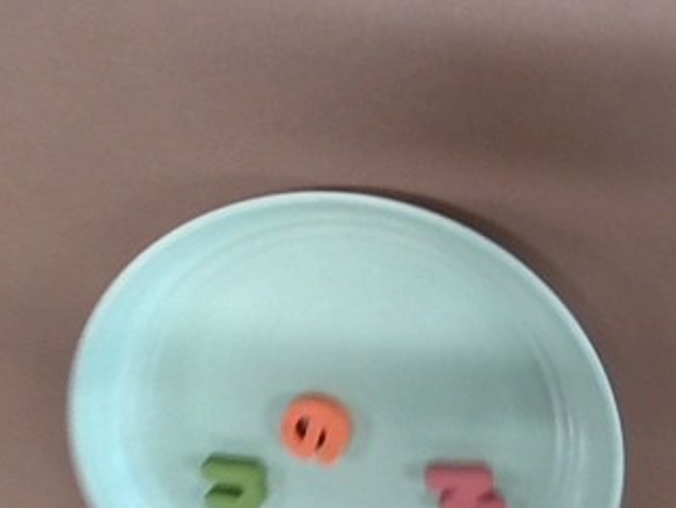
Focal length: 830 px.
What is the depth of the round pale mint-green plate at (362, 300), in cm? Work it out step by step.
Physical span ≈ 19.7 cm
Edge pixels: (71, 435), (621, 435)
Span in pixels = 621 - 71 = 550 px
Depth = focal length × physical span / span in pixels = 830 × 19.7 / 550 = 29.7 cm
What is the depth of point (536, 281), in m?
0.25
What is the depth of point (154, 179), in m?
0.28
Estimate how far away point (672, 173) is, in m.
0.26
